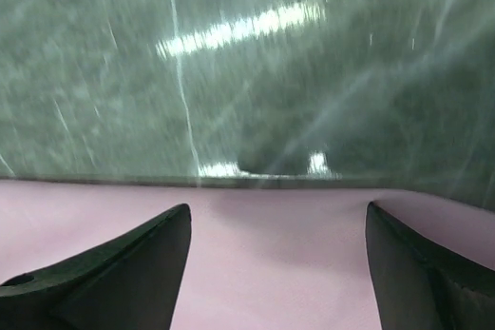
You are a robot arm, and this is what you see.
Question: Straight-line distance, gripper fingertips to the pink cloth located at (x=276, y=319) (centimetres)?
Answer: 7.9 cm.

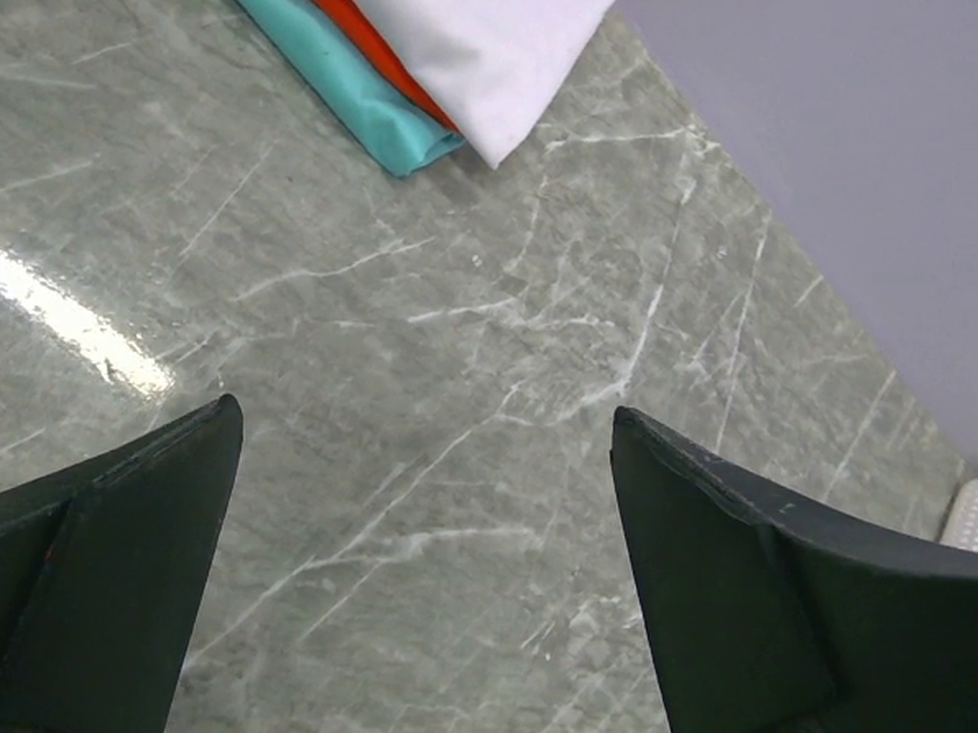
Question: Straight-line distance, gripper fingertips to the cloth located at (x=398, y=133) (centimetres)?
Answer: 25.8 cm.

